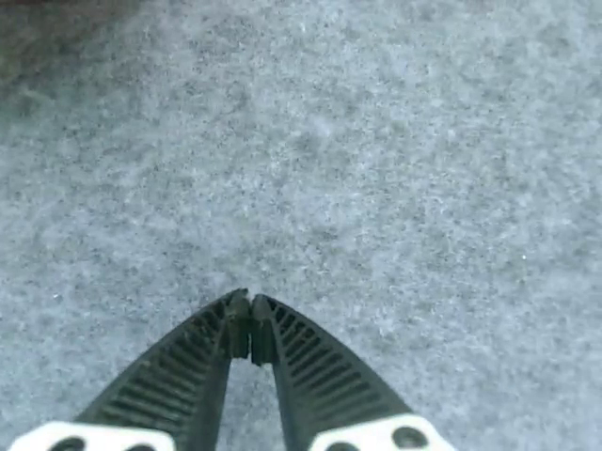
How far is the point at 577,16 located from the point at 51,265 (inches)? Tell me briefly. approx 7.6 inches
Let me know whether the point at 474,39 is farther from the camera than 4 inches. (yes/no) Yes
Depth reading at the point at 397,120 (inches)? Tell me briefly. Maybe 5.6 inches.
Is the separation between the point at 520,44 and the camera under 3 inches? (yes/no) No
the depth at the point at 562,359 (inches)? Tell me briefly. Somewhere near 5.1 inches.
Tell me the distance between the camera and the point at 343,173. (in inches) Tell me briefly. Close to 5.6 inches.
